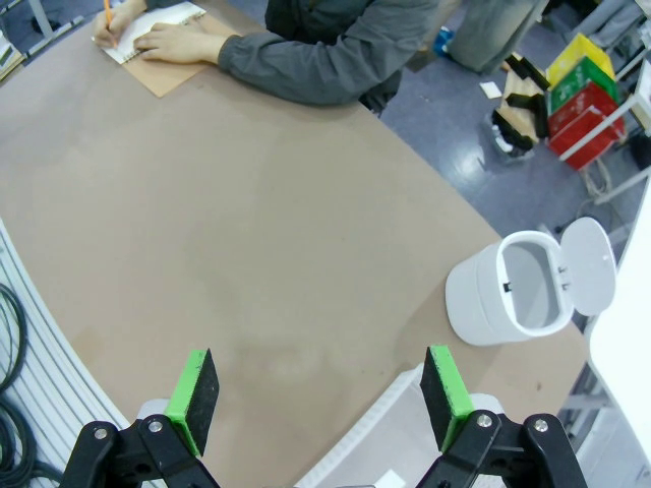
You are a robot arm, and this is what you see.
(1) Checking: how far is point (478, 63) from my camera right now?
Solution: Maybe 184.1 cm.
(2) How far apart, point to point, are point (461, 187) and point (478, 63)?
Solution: I get 86.5 cm.
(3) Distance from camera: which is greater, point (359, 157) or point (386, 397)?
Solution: point (359, 157)
